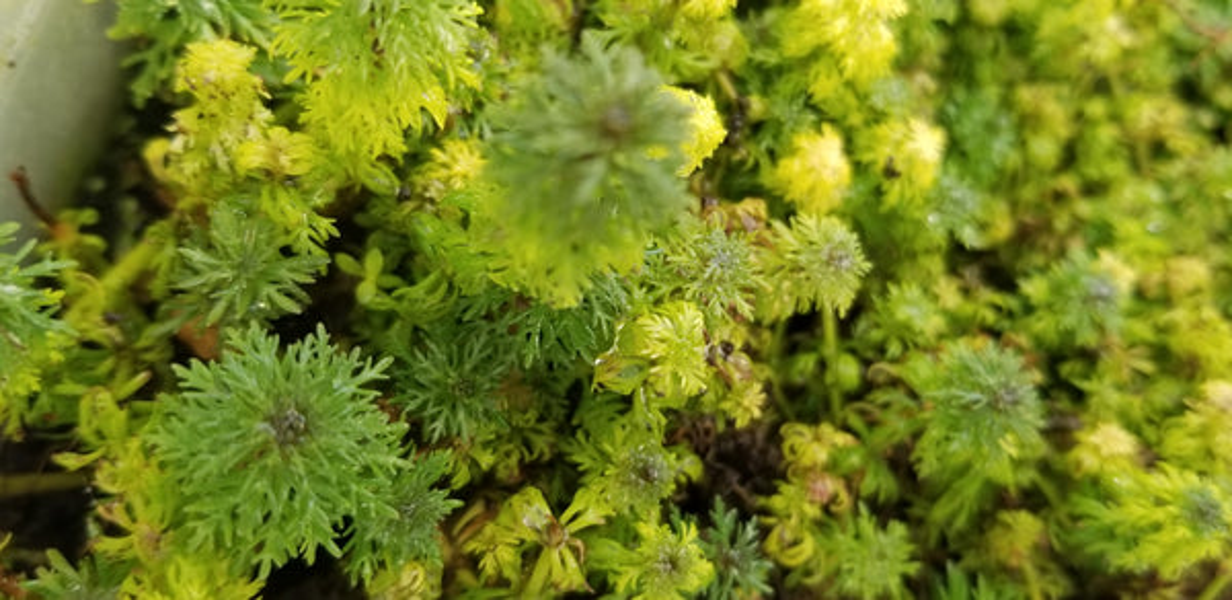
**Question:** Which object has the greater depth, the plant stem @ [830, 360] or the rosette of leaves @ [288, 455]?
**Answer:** the plant stem

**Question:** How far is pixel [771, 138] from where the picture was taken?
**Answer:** ~8.7 inches

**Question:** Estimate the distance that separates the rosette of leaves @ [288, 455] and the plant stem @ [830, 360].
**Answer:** ~4.2 inches

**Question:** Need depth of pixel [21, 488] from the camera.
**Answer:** ~8.1 inches

